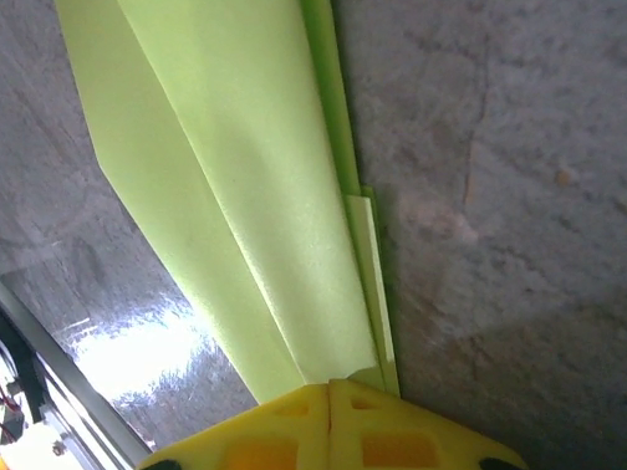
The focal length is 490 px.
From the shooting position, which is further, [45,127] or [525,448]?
[45,127]

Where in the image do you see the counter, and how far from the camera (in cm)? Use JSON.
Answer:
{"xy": [546, 174], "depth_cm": 5.4}

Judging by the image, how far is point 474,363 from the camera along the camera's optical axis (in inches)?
2.75

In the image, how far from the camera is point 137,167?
0.120m

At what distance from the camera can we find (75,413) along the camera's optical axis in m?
0.281

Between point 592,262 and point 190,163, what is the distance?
0.261 feet

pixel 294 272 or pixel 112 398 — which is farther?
pixel 112 398

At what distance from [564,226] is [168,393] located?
0.142 meters

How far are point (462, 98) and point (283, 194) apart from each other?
3.6 centimetres

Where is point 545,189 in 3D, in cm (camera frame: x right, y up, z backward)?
(2.6, 0.5, -5.4)

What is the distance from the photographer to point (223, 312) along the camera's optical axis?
114mm

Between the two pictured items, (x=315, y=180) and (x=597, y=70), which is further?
(x=315, y=180)

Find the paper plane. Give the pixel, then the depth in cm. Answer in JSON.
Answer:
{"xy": [236, 148], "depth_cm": 8.7}

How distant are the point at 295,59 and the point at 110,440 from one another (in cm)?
23.7

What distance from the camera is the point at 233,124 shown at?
8.5cm

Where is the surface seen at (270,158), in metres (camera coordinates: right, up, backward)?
(-0.007, 0.013, -0.082)

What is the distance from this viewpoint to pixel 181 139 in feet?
0.343

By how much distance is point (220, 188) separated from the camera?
3.72 inches

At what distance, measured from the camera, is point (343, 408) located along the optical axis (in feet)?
0.260
